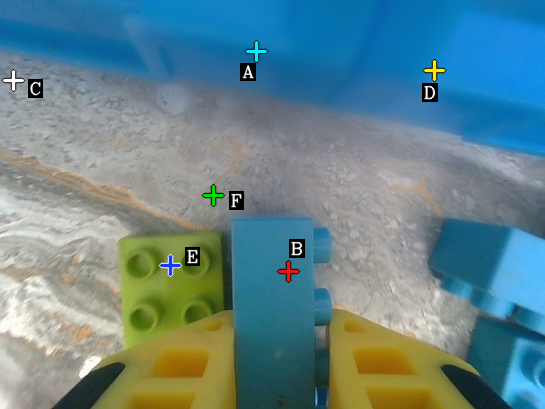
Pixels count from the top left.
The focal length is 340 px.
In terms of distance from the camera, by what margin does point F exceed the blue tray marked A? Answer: The camera's distance to point F is greater than its distance to the blue tray marked A by 2.0 inches.
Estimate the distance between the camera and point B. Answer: As far as I can tell, point B is 3.4 inches from the camera.
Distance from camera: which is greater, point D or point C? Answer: Between point D and point C, the more distant from the lens is point C.
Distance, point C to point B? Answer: The Euclidean distance from point C to point B measures 4.2 inches.
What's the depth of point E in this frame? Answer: Measured from the camera, point E is 4.0 inches away.
